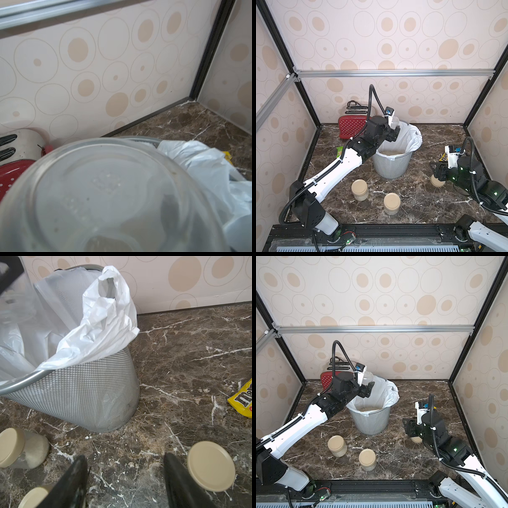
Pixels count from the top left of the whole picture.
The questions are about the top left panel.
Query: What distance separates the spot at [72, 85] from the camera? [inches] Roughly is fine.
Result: About 17 in
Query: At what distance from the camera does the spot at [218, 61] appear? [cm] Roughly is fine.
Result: About 65 cm
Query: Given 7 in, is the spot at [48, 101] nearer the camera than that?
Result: No
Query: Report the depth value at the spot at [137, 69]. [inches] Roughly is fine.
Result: About 21 in
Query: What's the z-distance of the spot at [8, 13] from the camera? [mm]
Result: About 239 mm
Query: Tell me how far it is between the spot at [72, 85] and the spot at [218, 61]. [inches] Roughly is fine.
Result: About 24 in
